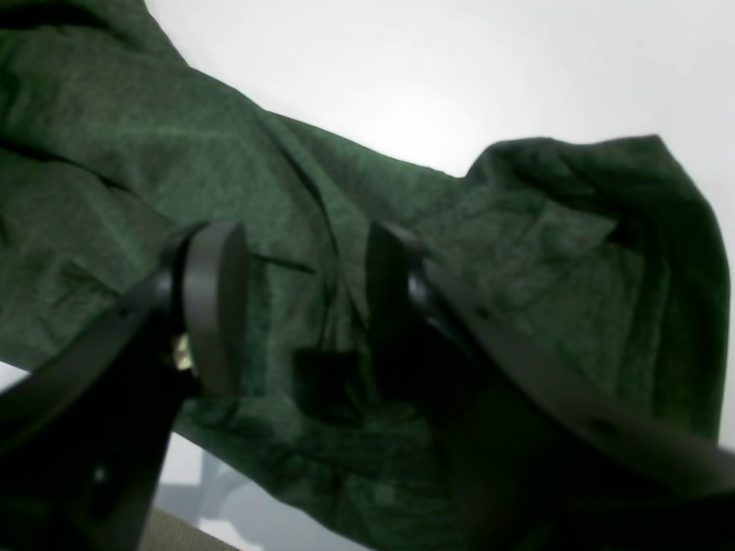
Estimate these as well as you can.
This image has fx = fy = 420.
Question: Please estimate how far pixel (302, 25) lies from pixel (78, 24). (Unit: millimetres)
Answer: About 100 mm

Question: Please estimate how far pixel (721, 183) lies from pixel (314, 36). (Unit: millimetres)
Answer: About 171 mm

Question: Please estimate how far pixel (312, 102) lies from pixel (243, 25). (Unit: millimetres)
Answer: About 45 mm

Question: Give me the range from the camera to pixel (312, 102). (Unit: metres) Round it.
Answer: About 0.18 m

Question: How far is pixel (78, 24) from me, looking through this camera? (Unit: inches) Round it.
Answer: About 7 in

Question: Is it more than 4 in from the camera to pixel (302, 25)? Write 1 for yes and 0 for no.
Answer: 1

